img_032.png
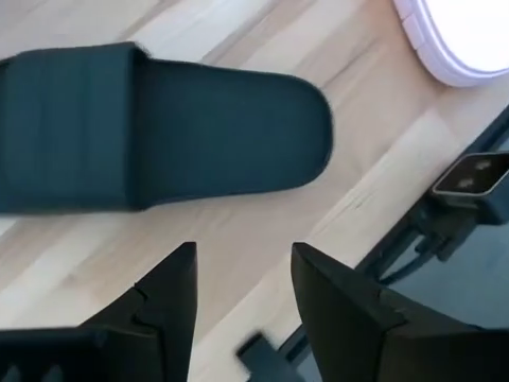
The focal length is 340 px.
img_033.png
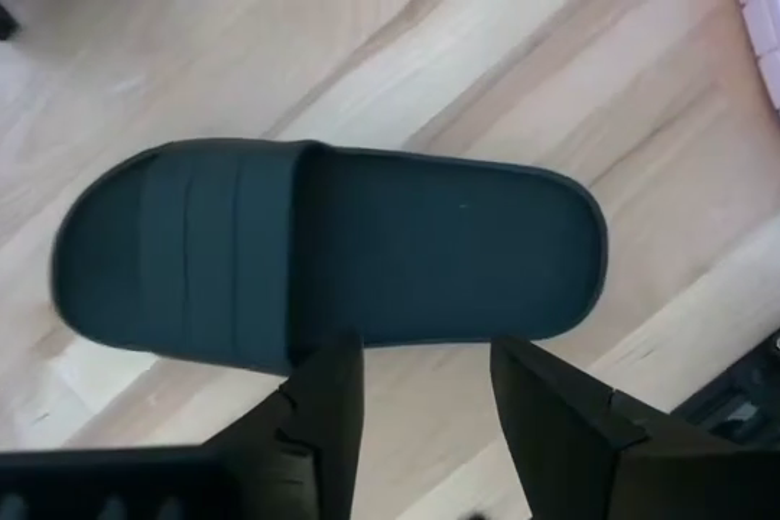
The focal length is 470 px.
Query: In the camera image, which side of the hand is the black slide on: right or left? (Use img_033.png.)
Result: left
